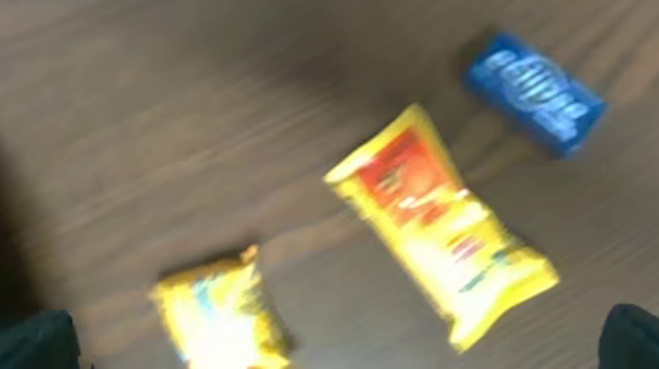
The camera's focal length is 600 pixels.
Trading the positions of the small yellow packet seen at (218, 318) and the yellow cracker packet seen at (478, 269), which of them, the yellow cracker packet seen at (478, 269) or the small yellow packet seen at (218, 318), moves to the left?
the yellow cracker packet
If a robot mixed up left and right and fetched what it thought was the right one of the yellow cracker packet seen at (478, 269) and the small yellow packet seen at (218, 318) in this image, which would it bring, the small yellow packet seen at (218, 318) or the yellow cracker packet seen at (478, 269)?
the small yellow packet
